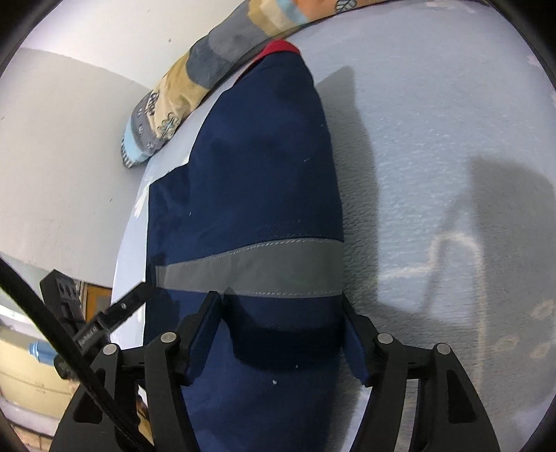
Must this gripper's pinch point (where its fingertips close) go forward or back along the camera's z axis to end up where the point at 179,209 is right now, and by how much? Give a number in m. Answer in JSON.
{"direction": "forward", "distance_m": 0.080}

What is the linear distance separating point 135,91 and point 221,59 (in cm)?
89.2

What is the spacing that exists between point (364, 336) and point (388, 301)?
0.035 m

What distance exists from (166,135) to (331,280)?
28.47 inches

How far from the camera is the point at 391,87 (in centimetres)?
12.4

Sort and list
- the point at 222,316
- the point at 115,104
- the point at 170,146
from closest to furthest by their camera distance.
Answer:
the point at 222,316 < the point at 170,146 < the point at 115,104

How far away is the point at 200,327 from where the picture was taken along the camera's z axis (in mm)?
83

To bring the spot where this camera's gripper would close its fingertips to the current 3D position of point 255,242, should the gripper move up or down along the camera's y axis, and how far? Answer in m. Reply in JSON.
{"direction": "up", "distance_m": 0.035}

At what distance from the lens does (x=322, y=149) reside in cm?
10.7

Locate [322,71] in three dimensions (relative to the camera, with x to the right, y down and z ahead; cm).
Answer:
(5.7, -19.8, 18.8)

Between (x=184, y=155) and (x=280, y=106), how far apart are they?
38.1 centimetres

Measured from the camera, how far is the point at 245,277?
107 mm

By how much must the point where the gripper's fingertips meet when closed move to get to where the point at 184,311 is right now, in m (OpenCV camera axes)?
(-0.074, 0.022, 0.027)

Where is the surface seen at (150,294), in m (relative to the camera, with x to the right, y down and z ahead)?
(-0.131, 0.058, 0.194)

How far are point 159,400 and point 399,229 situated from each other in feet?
0.430

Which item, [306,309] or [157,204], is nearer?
[306,309]

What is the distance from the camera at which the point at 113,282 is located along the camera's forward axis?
716 mm

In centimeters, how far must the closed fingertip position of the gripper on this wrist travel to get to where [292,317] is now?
4.0

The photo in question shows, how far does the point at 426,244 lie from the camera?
9.2 cm

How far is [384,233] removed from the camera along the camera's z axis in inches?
4.34

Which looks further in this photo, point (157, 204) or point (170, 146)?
point (170, 146)

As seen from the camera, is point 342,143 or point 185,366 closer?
point 185,366

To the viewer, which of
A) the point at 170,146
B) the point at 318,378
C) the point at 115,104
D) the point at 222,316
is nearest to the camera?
the point at 318,378

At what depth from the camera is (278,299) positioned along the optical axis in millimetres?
93

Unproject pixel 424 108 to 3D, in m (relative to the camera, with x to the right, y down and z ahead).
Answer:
(0.107, -0.094, 0.102)

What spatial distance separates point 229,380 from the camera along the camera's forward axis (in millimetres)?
102
